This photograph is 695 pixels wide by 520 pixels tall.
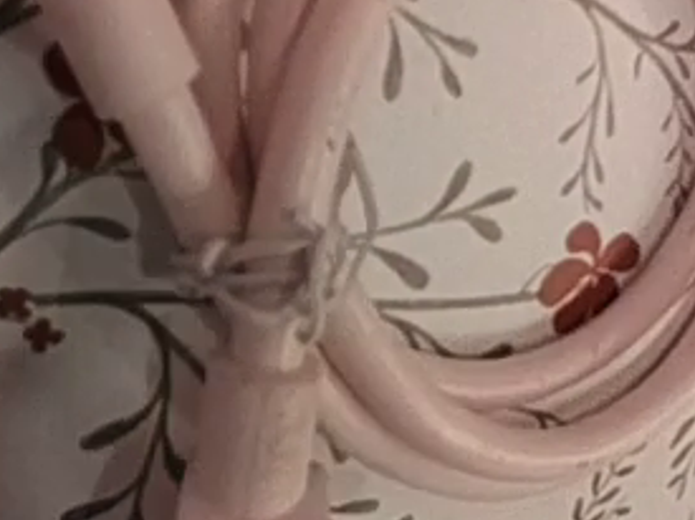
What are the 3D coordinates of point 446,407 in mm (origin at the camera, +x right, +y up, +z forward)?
(13, -19, 110)

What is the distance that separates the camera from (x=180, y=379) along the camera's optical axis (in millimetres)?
100

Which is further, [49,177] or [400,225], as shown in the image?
[400,225]

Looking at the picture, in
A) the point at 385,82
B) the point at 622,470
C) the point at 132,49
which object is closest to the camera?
the point at 132,49

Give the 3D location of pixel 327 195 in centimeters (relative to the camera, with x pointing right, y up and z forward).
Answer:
(-0.2, 0.6, 8.6)

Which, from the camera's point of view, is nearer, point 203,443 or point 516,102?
point 203,443

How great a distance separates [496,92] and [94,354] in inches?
2.32

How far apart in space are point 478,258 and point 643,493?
0.071 m

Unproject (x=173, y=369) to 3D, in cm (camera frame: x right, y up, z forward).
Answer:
(-2.0, -1.3, 9.9)

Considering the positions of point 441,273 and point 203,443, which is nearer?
point 203,443

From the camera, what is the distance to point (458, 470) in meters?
0.117

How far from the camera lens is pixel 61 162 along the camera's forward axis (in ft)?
0.279

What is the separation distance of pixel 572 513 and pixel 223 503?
0.277 ft

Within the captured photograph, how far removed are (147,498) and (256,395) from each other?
1.31 inches

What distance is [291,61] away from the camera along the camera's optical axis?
0.084 metres

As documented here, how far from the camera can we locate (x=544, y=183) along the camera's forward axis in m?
0.116

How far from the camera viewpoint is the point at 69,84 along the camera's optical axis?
83 mm

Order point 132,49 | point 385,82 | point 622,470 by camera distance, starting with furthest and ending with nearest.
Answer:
point 622,470, point 385,82, point 132,49

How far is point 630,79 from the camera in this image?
0.118m

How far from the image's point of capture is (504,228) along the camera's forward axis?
0.115 metres

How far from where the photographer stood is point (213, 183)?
0.273 ft

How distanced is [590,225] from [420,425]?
0.040 meters

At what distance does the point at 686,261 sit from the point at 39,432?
0.102 m
